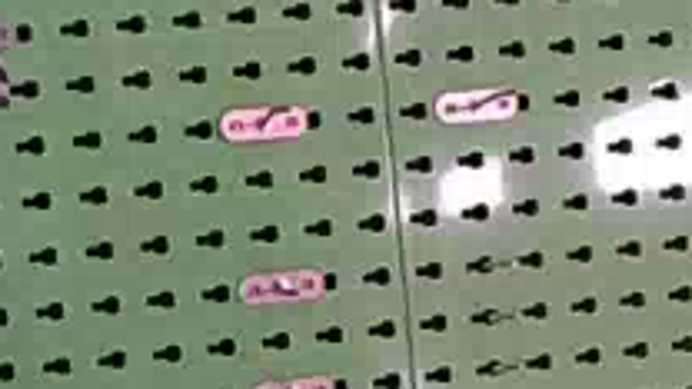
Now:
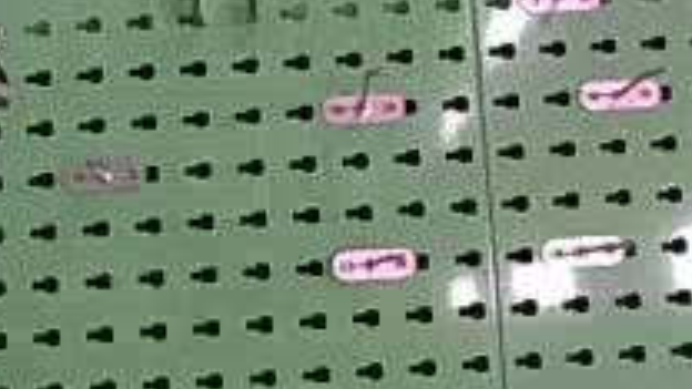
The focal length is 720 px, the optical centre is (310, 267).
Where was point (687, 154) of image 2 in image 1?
[579, 5]
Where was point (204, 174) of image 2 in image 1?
[81, 33]
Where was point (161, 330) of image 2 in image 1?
[44, 200]
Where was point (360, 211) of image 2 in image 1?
[248, 68]
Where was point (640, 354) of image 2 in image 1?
[534, 209]
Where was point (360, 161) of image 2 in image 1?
[247, 15]
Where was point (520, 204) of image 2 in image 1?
[413, 58]
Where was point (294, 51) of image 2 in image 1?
out of view
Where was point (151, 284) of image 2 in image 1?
[31, 151]
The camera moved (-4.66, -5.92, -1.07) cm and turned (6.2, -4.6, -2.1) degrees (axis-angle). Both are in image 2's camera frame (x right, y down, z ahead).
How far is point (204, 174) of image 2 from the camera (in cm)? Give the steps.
In image 1: (81, 33)
Lens distortion: small
With the camera's turn undone = (81, 33) rotated by (-6.2, 4.6, 2.1) degrees = (156, 114)
Parallax in y = 114 - 174 = -60 px
Pixels from centre = 114 - 267 = -153 px
Depth = (focal length * move down - pixels from centre * move ahead) / parallax = (720 * (-5.92) - (-153) * (-1.07)) / (-60) = (-4262.4 - 163.71) / (-60) = -4426.11 / (-60) = 73.8 cm
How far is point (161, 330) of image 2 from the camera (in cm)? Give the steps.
In image 1: (44, 200)
Lens distortion: small
With the camera's turn undone = (44, 200) rotated by (-6.2, 4.6, 2.1) degrees = (110, 270)
Parallax in y = 270 - 330 = -60 px
Pixels from centre = 270 - 267 = 3 px
Depth = (focal length * move down - pixels from centre * move ahead) / parallax = (720 * (-5.92) - 3 * (-1.07)) / (-60) = (-4262.4 - (-3.21)) / (-60) = -4259.19 / (-60) = 71.0 cm
